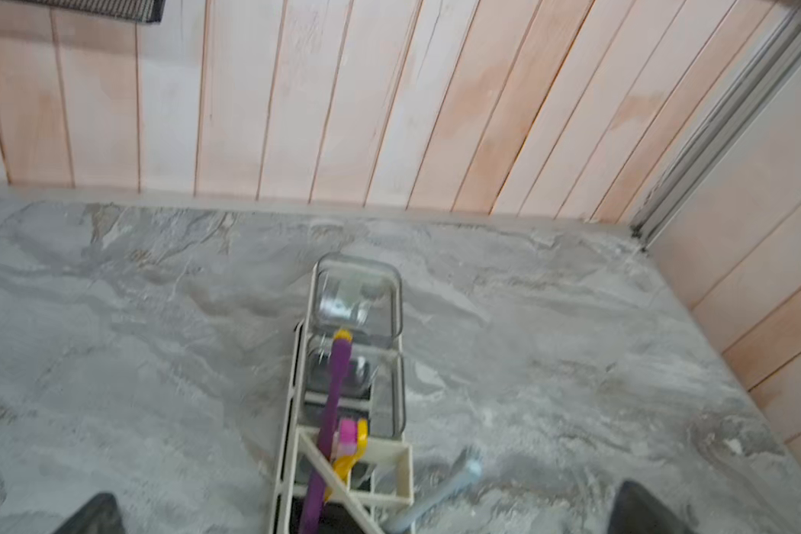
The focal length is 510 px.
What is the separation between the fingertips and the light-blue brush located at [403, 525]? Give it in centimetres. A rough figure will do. 25cm.
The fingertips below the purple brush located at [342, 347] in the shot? Yes.
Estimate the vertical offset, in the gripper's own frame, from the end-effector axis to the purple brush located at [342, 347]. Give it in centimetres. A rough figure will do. Down: 12cm.
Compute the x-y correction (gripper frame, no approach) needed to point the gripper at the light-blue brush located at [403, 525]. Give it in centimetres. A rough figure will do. Right: 2cm / down: 21cm.
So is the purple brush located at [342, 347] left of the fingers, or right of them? Left.
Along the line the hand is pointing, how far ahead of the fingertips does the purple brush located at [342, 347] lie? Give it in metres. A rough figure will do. 0.18m.
